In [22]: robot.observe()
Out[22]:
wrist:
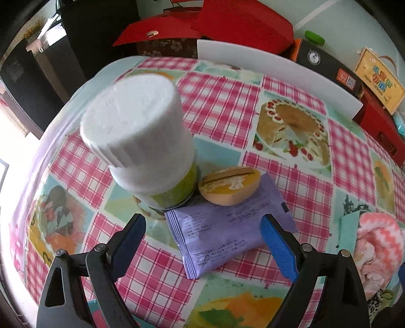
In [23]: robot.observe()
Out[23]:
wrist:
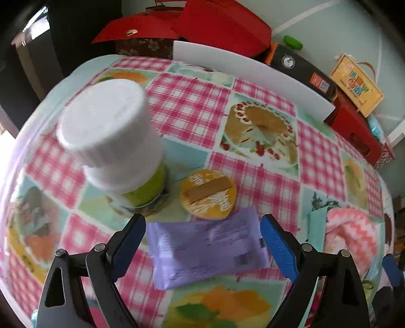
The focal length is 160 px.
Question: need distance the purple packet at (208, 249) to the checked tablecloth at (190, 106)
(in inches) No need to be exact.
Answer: 7 inches

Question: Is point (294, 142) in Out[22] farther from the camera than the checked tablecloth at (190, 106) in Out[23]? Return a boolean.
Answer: false

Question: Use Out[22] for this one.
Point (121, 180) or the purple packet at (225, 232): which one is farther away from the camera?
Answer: the purple packet at (225, 232)

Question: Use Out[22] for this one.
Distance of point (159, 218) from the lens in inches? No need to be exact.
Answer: 5 inches

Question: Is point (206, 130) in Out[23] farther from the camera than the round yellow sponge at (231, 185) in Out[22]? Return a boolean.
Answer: true

